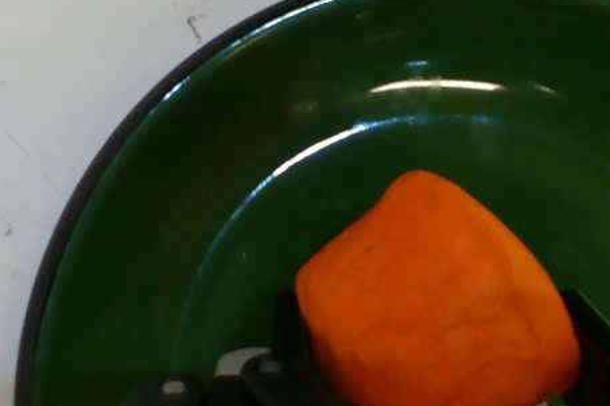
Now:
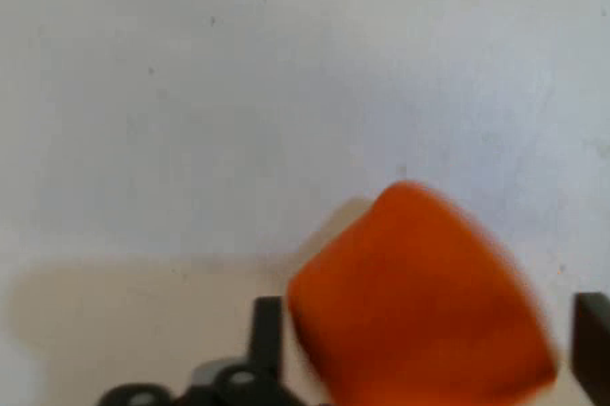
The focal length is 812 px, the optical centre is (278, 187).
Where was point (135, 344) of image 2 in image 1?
out of view
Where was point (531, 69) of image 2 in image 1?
out of view
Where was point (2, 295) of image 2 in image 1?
out of view
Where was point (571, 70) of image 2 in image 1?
out of view
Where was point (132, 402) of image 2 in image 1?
on the gripper
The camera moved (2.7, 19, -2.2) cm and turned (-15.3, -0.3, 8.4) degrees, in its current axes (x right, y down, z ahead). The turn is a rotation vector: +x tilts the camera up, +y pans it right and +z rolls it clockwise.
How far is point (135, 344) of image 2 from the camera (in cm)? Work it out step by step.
Match in image 1: out of view, so can't triangulate
Depth by eye ≈ 24.1 cm
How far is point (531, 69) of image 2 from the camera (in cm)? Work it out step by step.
Match in image 1: out of view, so can't triangulate
Depth by eye ≈ 23.9 cm
